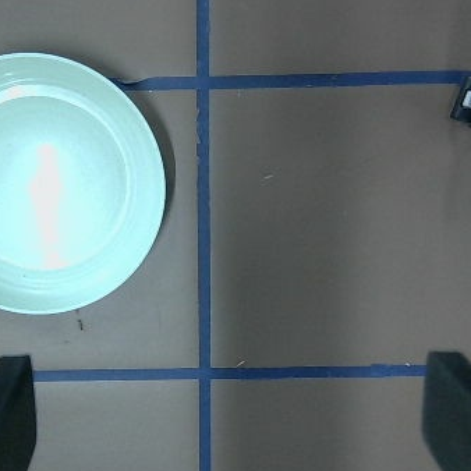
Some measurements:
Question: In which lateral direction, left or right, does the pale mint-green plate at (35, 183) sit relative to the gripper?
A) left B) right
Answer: A) left

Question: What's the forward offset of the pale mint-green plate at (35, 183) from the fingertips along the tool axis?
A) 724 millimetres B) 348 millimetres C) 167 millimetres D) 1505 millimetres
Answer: B) 348 millimetres

